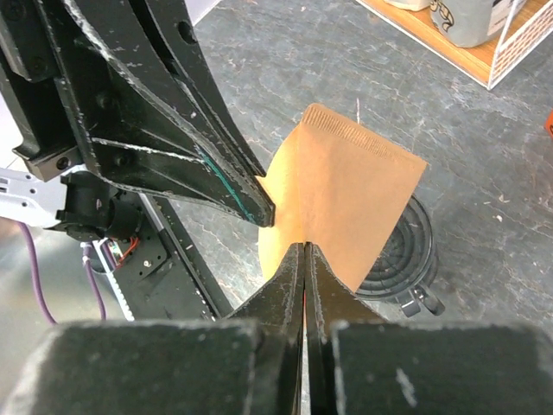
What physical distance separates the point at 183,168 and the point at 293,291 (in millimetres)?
91

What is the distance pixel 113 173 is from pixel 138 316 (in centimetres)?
48.0

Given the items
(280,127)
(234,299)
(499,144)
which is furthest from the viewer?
(280,127)

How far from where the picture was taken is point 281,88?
59.7 centimetres

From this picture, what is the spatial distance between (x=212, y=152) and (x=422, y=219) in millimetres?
226

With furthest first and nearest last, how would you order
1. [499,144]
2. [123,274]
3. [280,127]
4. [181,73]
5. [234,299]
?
[123,274] > [280,127] > [234,299] > [499,144] > [181,73]

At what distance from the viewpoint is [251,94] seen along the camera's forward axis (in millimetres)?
618

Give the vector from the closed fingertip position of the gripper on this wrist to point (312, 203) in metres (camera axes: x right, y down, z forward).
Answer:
(0.004, -0.020, 0.009)

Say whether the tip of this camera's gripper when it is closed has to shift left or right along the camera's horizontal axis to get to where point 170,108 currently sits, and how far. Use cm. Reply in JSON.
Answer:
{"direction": "left", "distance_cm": 5.0}

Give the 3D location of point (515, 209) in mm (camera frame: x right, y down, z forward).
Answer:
(289, 3, 424)

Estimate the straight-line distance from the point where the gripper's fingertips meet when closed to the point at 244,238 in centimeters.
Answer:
41.7

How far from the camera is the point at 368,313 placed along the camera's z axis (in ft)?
0.256

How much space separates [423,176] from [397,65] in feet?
0.575

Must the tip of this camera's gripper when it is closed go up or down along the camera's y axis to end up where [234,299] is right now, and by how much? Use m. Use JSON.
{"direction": "down", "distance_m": 0.115}

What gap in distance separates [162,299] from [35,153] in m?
0.462

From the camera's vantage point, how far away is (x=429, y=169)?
0.476 meters

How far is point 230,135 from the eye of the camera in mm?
153

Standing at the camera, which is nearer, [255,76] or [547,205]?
[547,205]

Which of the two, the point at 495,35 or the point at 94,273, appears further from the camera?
the point at 94,273

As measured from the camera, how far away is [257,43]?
0.638 metres

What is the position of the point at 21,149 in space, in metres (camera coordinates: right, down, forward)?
(-0.105, -0.024, 0.164)

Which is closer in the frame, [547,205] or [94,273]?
[547,205]

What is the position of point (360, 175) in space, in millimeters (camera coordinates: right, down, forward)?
(38, -14, 166)

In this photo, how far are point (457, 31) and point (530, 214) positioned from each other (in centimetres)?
25.0

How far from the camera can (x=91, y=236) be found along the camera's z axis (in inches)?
21.55

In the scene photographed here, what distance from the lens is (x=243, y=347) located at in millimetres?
34

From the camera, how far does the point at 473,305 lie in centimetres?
41.9
